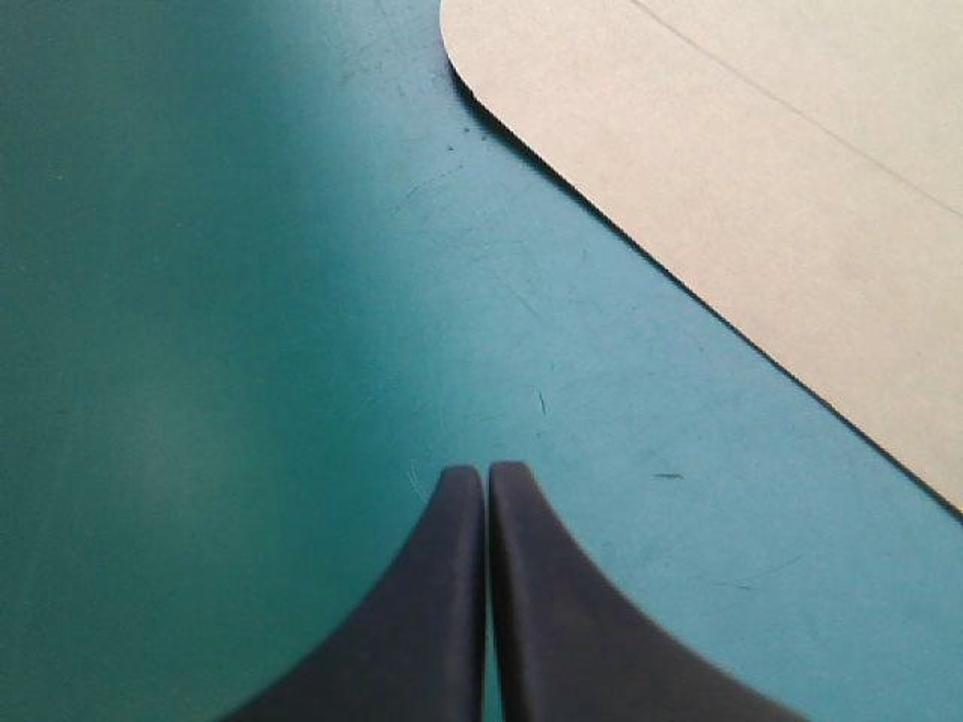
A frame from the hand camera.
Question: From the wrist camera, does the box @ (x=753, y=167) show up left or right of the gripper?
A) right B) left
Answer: A

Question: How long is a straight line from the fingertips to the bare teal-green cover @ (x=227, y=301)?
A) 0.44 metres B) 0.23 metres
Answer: B

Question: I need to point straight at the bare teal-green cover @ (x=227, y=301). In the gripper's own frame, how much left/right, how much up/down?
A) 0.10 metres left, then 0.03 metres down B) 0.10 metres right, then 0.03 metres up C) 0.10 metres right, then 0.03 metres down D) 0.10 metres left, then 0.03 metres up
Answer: A

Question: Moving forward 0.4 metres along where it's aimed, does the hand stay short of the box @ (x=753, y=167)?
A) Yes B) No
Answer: B

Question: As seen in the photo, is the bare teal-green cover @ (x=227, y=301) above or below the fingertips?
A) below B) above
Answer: B

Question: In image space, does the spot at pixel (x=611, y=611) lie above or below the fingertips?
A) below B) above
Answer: A

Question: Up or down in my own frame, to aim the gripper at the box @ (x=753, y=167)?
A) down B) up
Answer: B

